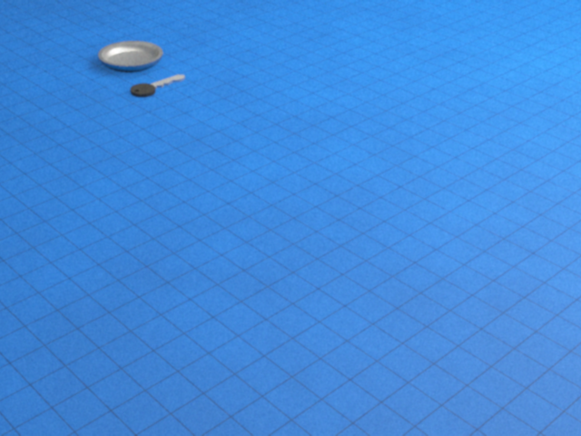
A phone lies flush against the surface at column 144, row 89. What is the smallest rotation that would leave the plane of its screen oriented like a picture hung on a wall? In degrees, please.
88 degrees
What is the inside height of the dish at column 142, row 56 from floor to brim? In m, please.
0.007 m
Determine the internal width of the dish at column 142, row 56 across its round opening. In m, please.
0.050 m
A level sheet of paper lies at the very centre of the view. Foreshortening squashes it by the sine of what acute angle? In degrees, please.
33 degrees
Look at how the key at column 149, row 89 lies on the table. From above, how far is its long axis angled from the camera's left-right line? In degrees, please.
52 degrees
